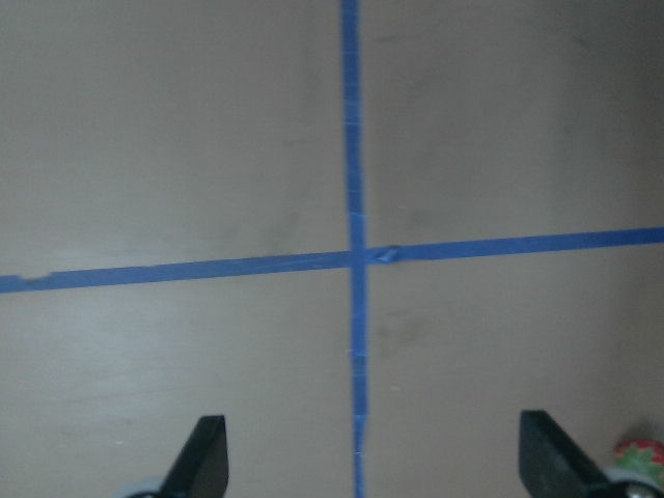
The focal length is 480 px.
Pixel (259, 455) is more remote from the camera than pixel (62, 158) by 4.4 centimeters.
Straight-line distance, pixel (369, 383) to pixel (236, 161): 15.6 centimeters.
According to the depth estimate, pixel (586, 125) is 27.7 centimeters from the camera.
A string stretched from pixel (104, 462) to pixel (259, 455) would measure 9.5 centimeters.
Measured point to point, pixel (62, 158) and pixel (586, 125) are 29.3 centimeters apart.
